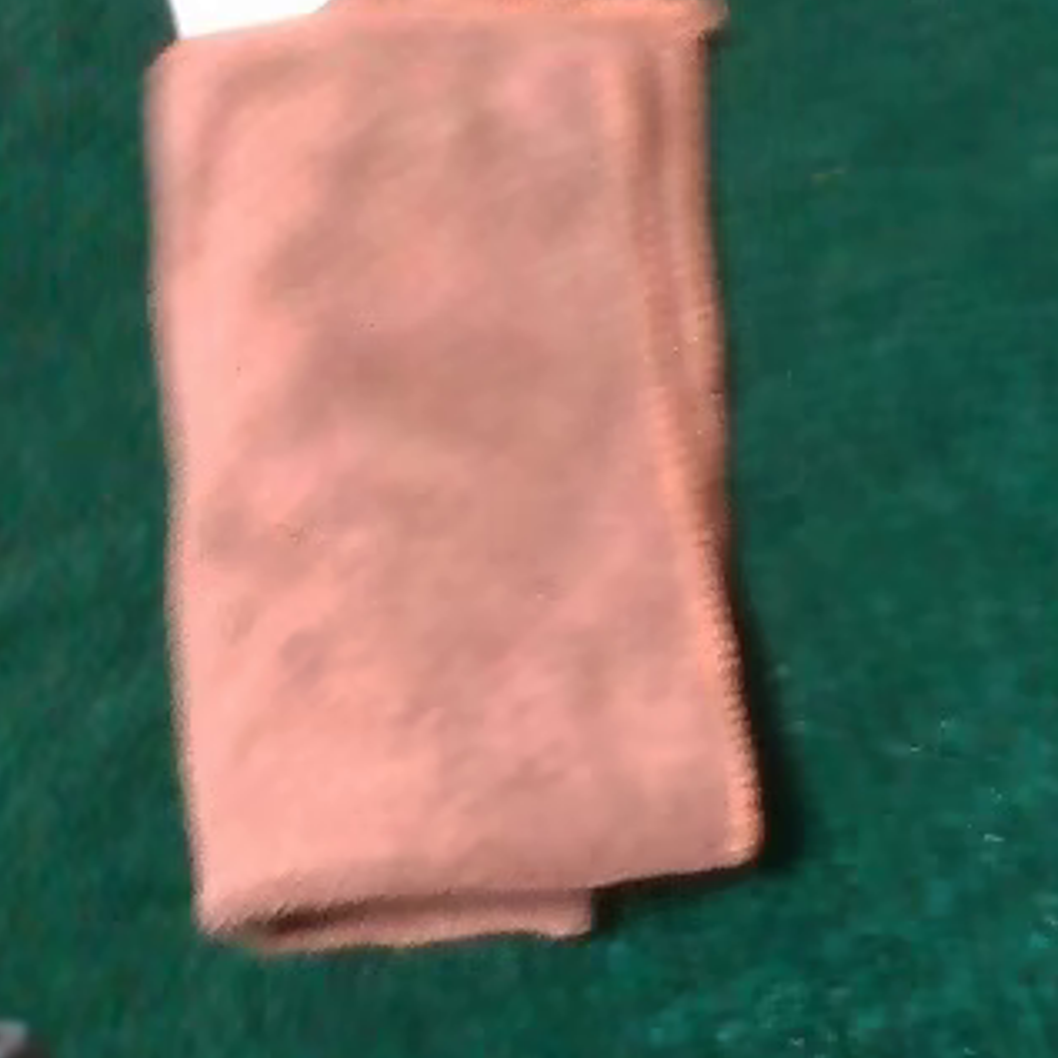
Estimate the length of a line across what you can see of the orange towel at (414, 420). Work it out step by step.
Physical size ≈ 10.0 cm
Edge pixels: (163, 432), (723, 406)
Apparent size = sqrt((723 - 163)^2 + (432 - 406)^2) = 561 px
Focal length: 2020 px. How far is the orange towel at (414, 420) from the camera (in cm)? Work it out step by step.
Distance from the camera = focal length * physical size / apparent size = 2020 * 10.0 / 561 = 36.0 cm
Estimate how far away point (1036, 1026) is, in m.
0.37
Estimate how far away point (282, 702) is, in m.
0.34
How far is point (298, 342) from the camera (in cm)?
35.2
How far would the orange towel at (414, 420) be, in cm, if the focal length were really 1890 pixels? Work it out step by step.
Distance from the camera = focal length * physical size / apparent size = 1890 * 10.0 / 561 = 33.7 cm
